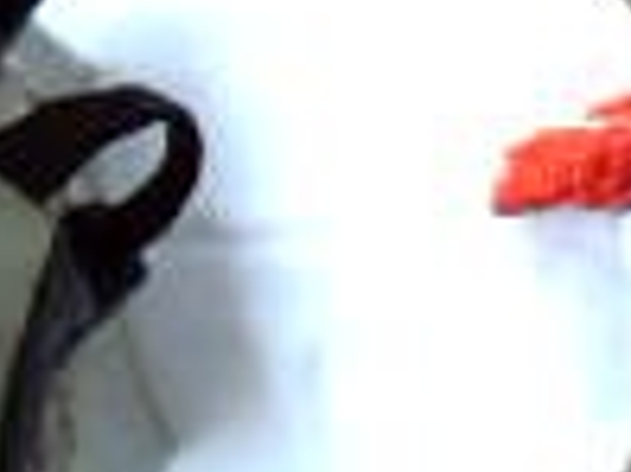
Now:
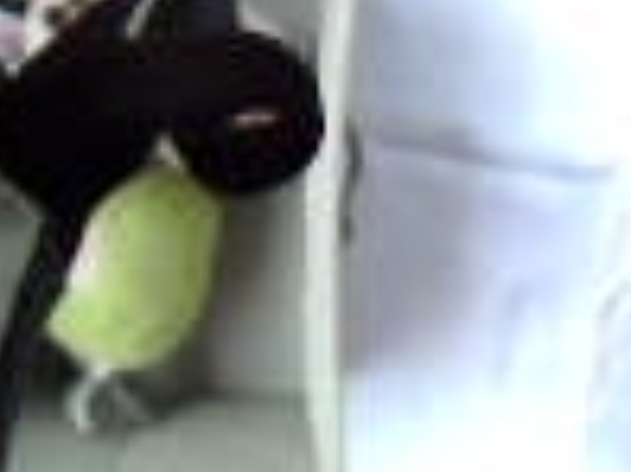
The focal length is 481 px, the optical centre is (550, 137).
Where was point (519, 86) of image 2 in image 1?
[256, 160]
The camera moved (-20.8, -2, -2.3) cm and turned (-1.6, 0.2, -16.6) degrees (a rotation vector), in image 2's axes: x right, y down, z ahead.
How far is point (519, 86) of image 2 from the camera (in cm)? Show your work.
In image 1: (256, 160)
Lens distortion: too large to triangulate
Depth by eye ≈ 37.1 cm
